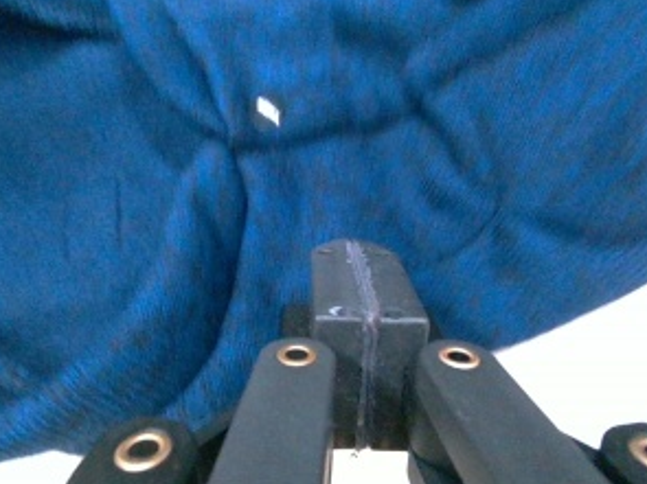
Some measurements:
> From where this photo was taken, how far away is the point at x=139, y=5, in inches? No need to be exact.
approximately 7 inches
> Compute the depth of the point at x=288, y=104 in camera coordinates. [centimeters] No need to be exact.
approximately 17 centimeters
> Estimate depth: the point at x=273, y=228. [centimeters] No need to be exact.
approximately 16 centimeters
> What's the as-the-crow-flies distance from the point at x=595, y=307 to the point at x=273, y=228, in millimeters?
approximately 102 millimeters
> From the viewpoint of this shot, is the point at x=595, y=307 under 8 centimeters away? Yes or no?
no
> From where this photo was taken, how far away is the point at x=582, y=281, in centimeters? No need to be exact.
approximately 15 centimeters
